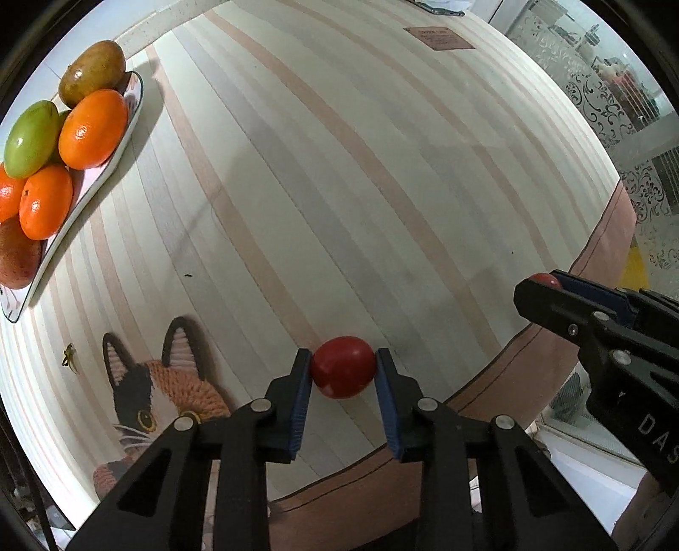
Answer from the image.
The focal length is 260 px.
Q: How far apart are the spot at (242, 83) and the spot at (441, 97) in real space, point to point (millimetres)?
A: It's about 163 mm.
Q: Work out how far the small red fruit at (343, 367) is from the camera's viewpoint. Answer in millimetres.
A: 103 mm, roughly.
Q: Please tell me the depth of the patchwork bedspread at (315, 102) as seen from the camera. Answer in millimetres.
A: I can't tell, because I don't see any patchwork bedspread.
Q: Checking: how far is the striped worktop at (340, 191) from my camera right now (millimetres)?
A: It's about 145 mm away.
